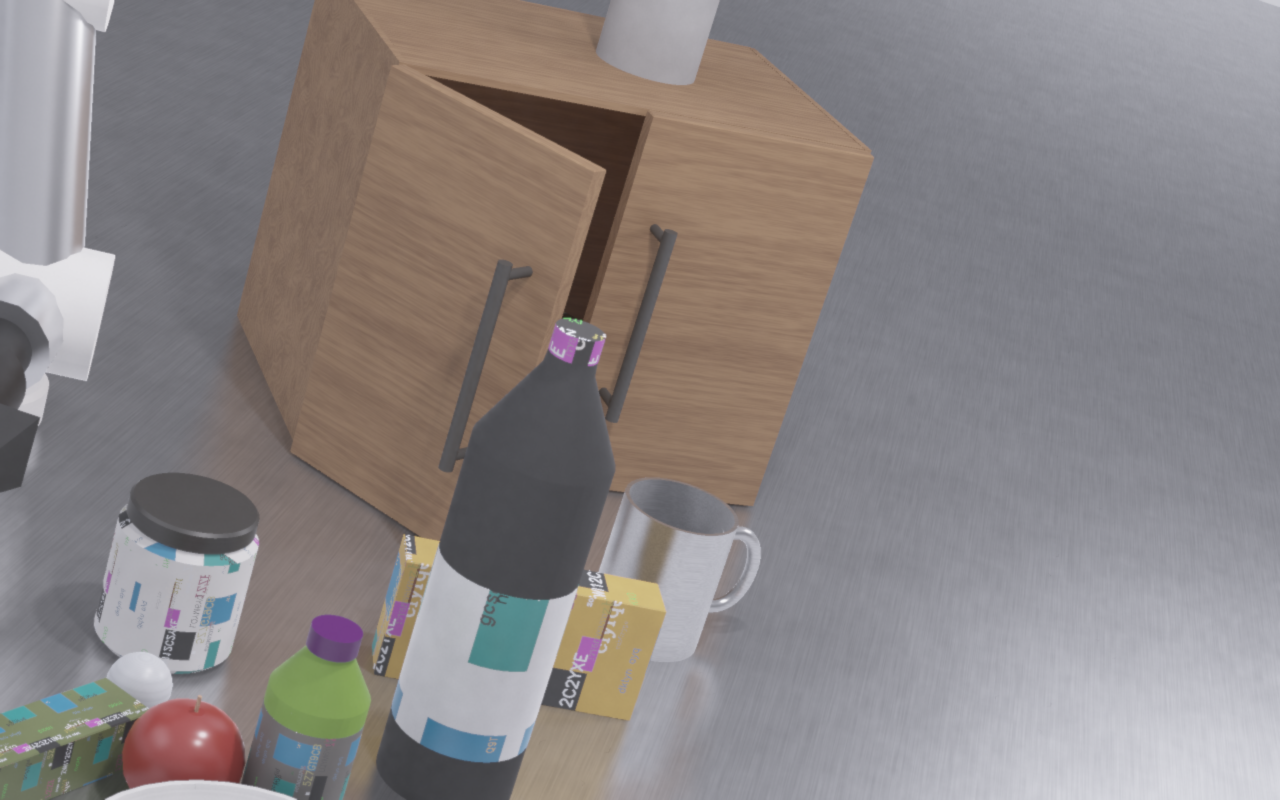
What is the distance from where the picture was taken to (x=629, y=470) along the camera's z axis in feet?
6.321

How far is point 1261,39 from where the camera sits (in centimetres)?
509.7

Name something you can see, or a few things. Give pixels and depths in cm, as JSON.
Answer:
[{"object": "mug", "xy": [678, 555], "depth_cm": 165.3}, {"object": "bottle", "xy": [312, 716], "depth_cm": 130.9}]

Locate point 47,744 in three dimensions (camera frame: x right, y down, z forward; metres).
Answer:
(-0.331, 0.192, 1.307)

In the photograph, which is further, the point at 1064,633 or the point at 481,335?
the point at 1064,633

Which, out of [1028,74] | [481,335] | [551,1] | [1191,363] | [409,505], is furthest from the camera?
[1028,74]

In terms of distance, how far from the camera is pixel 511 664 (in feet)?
4.571

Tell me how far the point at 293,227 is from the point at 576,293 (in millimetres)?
325

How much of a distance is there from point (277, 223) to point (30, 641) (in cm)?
57.9

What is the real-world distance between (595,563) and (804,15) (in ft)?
7.422

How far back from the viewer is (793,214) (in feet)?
6.127

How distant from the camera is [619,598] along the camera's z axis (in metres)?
1.563

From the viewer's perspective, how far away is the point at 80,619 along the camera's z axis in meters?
1.511

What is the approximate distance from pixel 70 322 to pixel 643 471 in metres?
0.572

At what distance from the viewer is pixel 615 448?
191.2 cm

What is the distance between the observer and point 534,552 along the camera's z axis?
53.65 inches

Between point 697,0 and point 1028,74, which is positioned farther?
point 1028,74

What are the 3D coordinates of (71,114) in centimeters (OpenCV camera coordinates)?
(-36.6, -18.4, 150.8)
